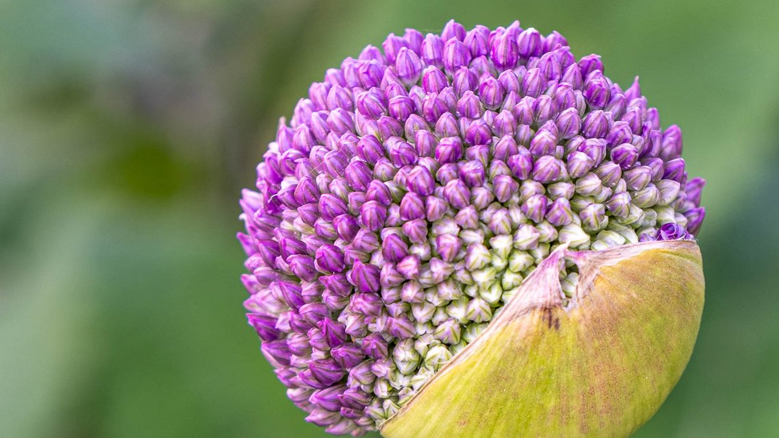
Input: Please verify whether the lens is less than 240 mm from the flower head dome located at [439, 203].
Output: Yes
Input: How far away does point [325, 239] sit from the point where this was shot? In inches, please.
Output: 7.7 in
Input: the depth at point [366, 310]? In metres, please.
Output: 0.192 m
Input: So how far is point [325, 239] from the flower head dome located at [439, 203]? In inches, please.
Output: 0.6 in
